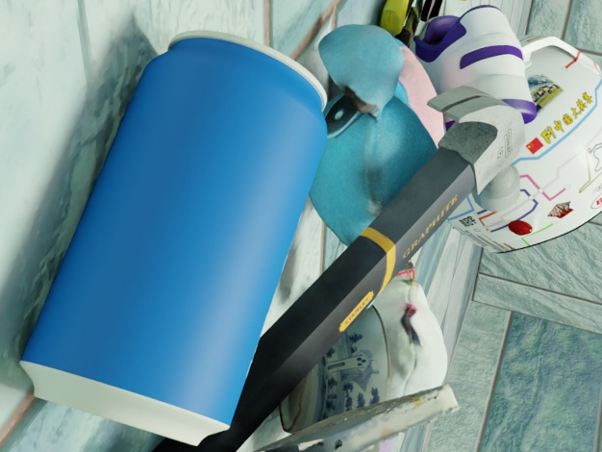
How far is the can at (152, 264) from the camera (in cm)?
34.4
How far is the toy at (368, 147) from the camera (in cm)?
65.3
